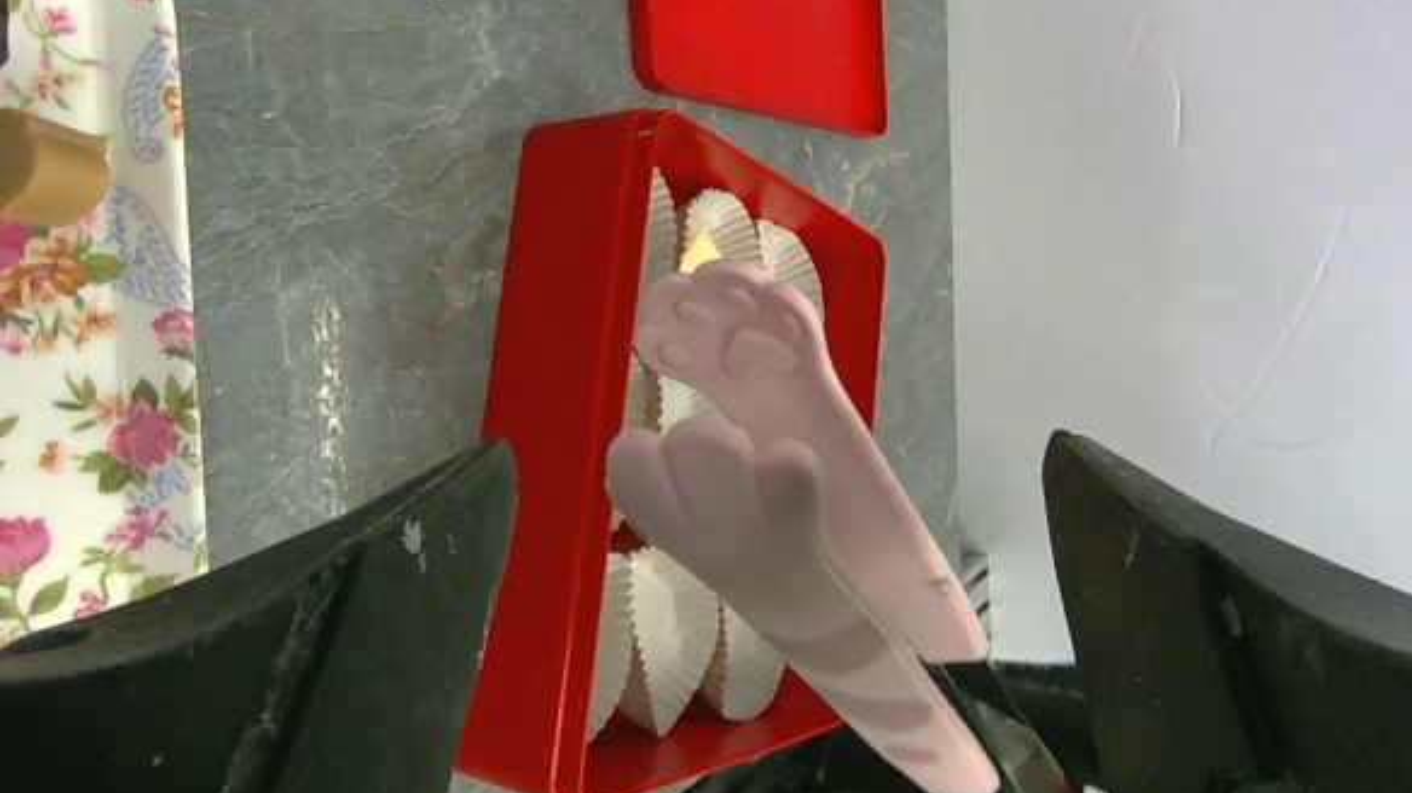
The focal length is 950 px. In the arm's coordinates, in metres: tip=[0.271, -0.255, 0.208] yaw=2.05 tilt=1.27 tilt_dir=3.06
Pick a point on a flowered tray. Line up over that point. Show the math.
Flowered tray: pixel (100, 390)
Where the gripper would land: (777, 462)
Error right in the image ≈ -0.012 m
Error up in the image ≈ 0.013 m
Image right, in the arm's axes = (cos(yaw), sin(yaw)) = (cos(2.05), sin(2.05)) = (-0.461, 0.887)
Image up, in the arm's axes = (-sin(yaw), cos(yaw)) = (-0.887, -0.461)
Move = error right × image right + error up × image up = -0.012 × (-0.461, 0.887) + 0.013 × (-0.887, -0.461) = (-0.006, -0.017) m
Goal = tip + move = (0.271, -0.255) + (-0.006, -0.017) = (0.265, -0.272) m
Length of the move = √((-0.006)² + (-0.017)²) = 0.018 m
Lined up already (within 0.02 m)? 0.018 < 0.02, so yes
